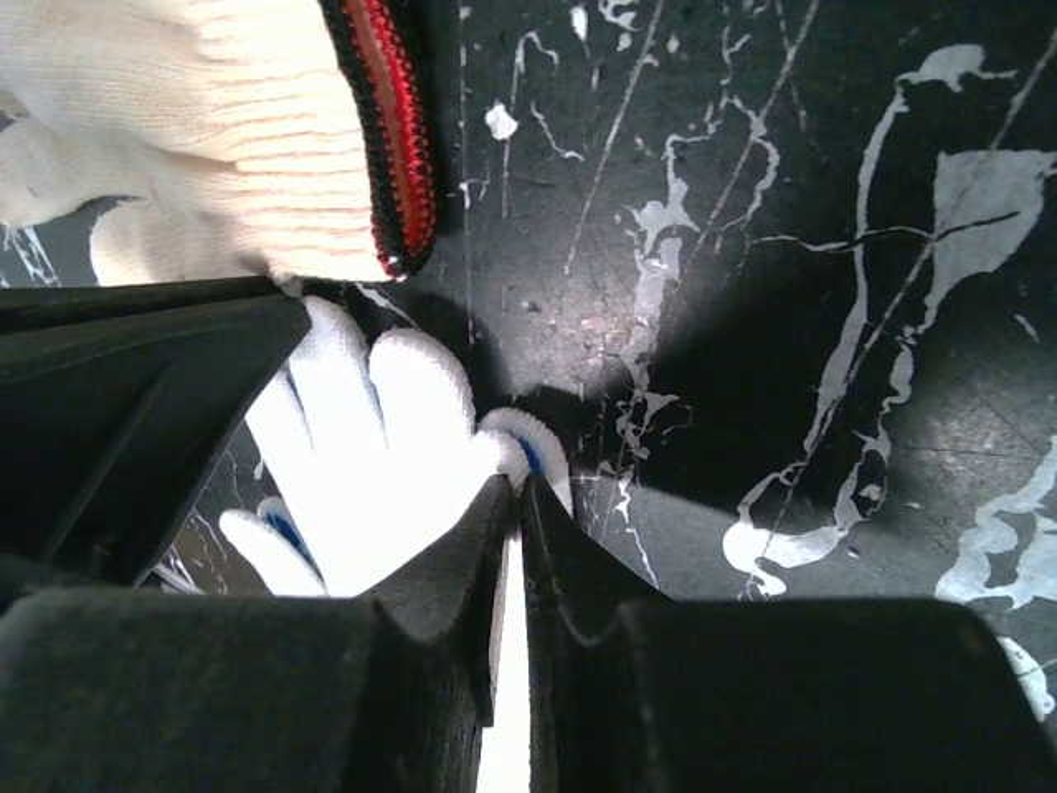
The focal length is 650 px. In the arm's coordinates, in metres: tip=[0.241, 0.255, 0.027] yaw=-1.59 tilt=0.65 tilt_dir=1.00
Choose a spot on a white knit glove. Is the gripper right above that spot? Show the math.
White knit glove: at (375, 453)
Going straight down, the gripper lands at: (548, 461)
Error right in the image ~ -0.048 m
Error up in the image ~ -0.009 m
Image right, in the arm's axes = (cos(yaw), sin(yaw)) = (cos(-1.59), sin(-1.59)) = (-0.019, -1.000)
Image up, in the arm's axes = (-sin(yaw), cos(yaw)) = (1.000, -0.019)
Move = error right * image right + error up * image up = -0.048 * (-0.019, -1.000) + (-0.009) * (1.000, -0.019) = (-0.008, 0.048) m
Goal = tip + move = (0.241, 0.255) + (-0.008, 0.048) = (0.233, 0.303) m
Distance to move = sqrt((-0.008)**2 + 0.048**2) = 0.049 m
Lined up (within 0.02 m)? 0.049 >= 0.02, so no
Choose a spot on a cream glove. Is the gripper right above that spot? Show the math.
Cream glove: at (210, 111)
Going straight down, the gripper lands at: (548, 461)
Error right in the image ~ -0.078 m
Error up in the image ~ 0.076 m
Image right, in the arm's axes = (cos(yaw), sin(yaw)) = (cos(-1.59), sin(-1.59)) = (-0.019, -1.000)
Image up, in the arm's axes = (-sin(yaw), cos(yaw)) = (1.000, -0.019)
Move = error right * image right + error up * image up = -0.078 * (-0.019, -1.000) + 0.076 * (1.000, -0.019) = (0.077, 0.077) m
Goal = tip + move = (0.241, 0.255) + (0.077, 0.077) = (0.318, 0.332) m
Distance to move = sqrt(0.077**2 + 0.077**2) = 0.109 m
Lined up (within 0.02 m)? 0.109 >= 0.02, so no
